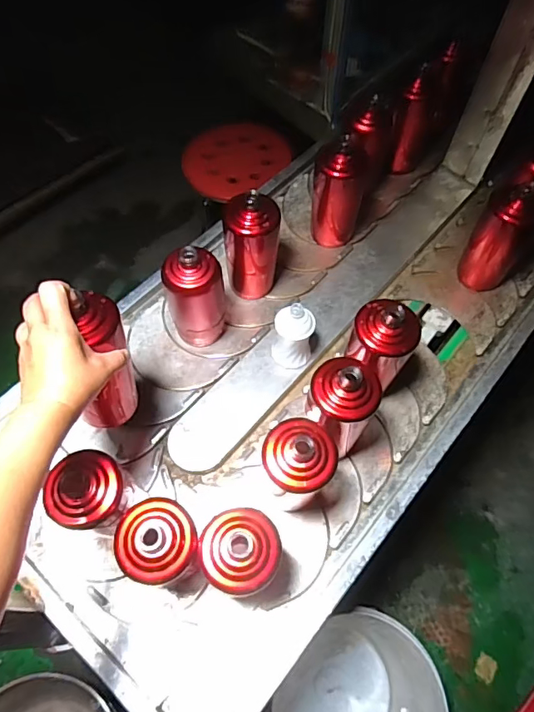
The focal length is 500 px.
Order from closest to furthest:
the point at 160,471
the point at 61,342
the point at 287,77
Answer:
the point at 61,342 → the point at 160,471 → the point at 287,77

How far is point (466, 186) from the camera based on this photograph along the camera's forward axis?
3.236 feet

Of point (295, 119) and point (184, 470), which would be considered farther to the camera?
point (295, 119)

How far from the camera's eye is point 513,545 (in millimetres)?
1337

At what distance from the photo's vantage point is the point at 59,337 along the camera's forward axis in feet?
1.51

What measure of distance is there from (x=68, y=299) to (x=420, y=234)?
67.5 cm

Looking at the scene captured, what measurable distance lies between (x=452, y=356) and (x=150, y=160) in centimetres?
165.2

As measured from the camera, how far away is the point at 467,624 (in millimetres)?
1232

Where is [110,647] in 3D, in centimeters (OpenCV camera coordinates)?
(-19.2, 35.6, 61.0)

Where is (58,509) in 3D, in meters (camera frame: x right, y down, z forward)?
(-0.214, 0.157, 0.513)

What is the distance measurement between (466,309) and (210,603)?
0.60 meters

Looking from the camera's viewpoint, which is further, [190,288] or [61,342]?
[190,288]

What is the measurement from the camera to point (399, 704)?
1111 millimetres

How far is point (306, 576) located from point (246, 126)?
1284 millimetres

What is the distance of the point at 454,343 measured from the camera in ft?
2.70

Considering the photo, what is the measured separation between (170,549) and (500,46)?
2.939ft

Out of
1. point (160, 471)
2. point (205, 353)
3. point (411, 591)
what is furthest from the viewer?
point (411, 591)

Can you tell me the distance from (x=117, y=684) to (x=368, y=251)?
0.74 meters

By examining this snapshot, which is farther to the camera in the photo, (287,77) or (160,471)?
(287,77)

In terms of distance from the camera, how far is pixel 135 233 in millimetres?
2015

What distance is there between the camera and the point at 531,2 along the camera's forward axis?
73.5 centimetres

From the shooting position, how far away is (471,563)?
1.30m

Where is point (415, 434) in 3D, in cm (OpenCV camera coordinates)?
(21.8, 11.5, 73.4)
